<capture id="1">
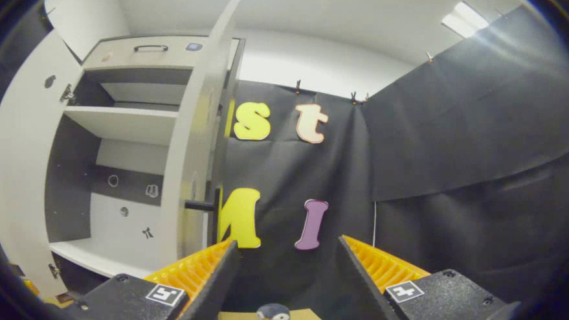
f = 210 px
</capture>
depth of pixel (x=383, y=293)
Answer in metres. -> Somewhere near 0.068 meters.
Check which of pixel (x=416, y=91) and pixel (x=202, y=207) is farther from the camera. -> I think pixel (x=416, y=91).
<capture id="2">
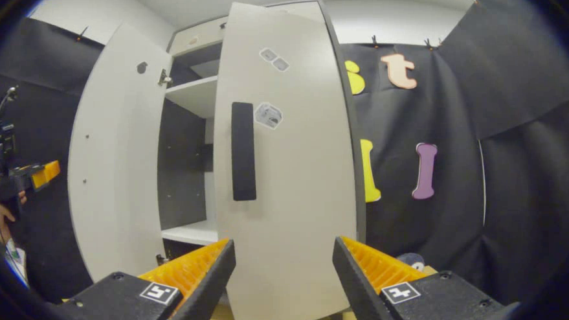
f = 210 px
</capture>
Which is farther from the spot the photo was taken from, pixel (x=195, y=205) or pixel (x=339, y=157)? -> Pixel (x=195, y=205) lies farther out.
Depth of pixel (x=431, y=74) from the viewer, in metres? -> Close to 0.787 meters.
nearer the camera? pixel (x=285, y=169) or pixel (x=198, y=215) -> Pixel (x=285, y=169) is nearer.
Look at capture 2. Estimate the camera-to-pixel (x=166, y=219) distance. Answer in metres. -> The camera is 0.516 meters from pixel (x=166, y=219).
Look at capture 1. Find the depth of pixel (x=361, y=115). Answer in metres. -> I'd estimate 1.081 meters.
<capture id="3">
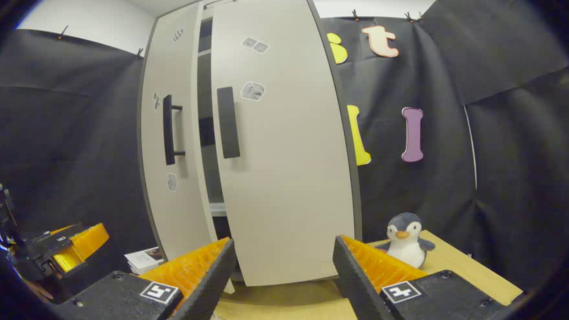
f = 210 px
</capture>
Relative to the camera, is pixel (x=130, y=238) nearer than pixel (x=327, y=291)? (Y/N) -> N.
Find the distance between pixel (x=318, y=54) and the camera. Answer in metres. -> I'd estimate 0.394 meters.
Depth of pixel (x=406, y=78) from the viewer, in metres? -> Approximately 0.798 meters.
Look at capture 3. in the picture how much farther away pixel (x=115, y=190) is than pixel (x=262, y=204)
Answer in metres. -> My estimate is 0.367 meters.
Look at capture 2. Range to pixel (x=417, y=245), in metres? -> It's 0.776 meters away.
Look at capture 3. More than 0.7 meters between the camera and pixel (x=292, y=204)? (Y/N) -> N.
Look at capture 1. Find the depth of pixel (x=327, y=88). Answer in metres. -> I'd estimate 1.162 meters.
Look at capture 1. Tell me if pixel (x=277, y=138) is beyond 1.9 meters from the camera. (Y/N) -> N.
